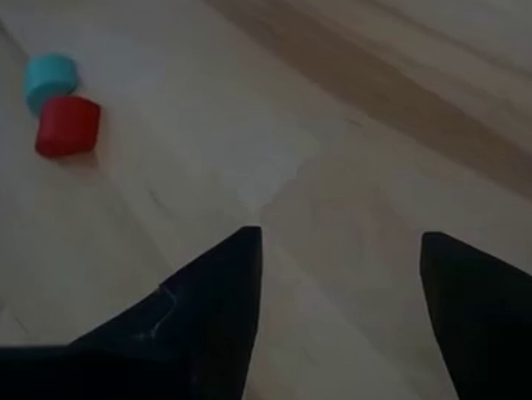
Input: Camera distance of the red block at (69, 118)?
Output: Around 283 millimetres.
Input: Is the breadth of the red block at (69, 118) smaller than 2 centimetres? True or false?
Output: False.
